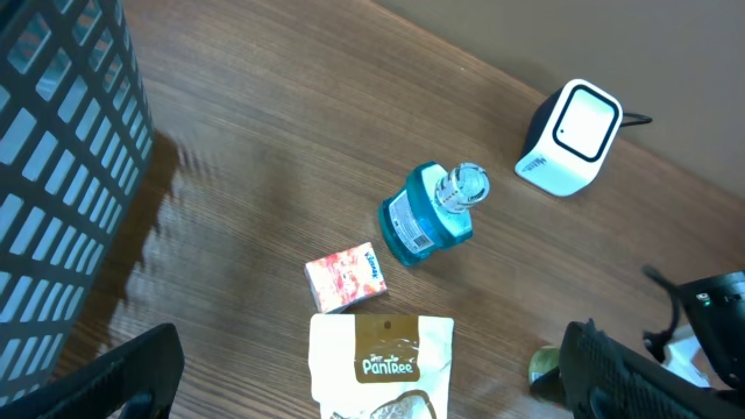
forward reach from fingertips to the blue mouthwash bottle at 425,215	215 millimeters.
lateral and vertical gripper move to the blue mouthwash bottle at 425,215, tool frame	Right 44 millimeters and down 73 millimeters.
